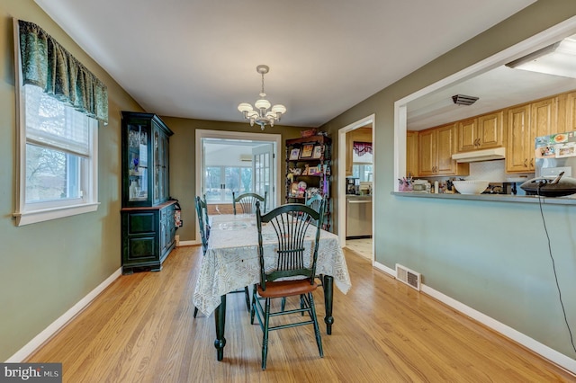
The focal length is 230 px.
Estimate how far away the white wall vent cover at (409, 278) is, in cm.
272.1
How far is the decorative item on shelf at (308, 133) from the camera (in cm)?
458.6
